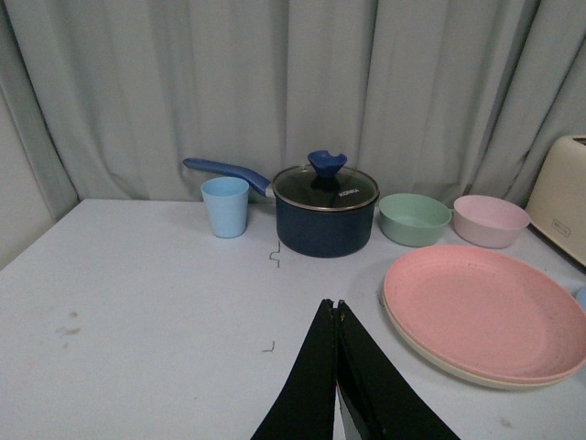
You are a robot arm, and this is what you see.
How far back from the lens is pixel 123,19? 20.4in
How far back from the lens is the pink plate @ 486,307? 18.3in
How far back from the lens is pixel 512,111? 23.2in
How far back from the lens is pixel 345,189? 22.1in
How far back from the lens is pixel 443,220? 24.4in
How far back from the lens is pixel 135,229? 25.3in
